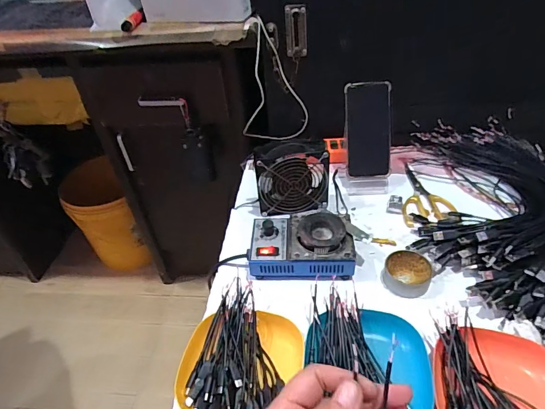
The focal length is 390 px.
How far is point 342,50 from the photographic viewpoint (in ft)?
2.366

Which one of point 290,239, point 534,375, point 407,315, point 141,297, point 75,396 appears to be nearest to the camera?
point 534,375

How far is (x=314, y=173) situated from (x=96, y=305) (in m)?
0.878

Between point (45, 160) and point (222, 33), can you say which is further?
point (45, 160)

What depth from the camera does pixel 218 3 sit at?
636mm

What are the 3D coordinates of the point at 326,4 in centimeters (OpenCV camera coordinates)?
(9.6, -35.6, 68.7)

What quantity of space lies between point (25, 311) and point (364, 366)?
112.7 cm

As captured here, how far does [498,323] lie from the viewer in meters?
0.487

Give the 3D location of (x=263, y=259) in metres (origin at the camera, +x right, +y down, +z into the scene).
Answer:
(-0.013, 0.078, 0.549)

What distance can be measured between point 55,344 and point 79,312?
4.10 inches

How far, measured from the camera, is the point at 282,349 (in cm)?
47.1

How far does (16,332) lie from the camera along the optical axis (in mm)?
1115

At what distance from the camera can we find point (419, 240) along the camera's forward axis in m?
0.584

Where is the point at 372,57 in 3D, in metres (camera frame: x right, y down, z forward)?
(0.192, -0.280, 0.734)

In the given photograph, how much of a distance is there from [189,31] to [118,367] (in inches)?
32.64

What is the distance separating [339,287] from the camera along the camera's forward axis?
19.45 inches

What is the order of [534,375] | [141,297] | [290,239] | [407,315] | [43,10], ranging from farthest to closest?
[141,297]
[43,10]
[290,239]
[407,315]
[534,375]

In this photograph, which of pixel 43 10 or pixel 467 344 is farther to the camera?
pixel 43 10

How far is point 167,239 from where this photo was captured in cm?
110.0

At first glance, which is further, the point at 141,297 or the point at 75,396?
the point at 141,297

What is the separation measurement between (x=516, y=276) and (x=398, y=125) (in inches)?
14.81

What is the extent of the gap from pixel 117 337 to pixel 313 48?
0.896 meters

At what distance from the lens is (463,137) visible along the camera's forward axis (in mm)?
747
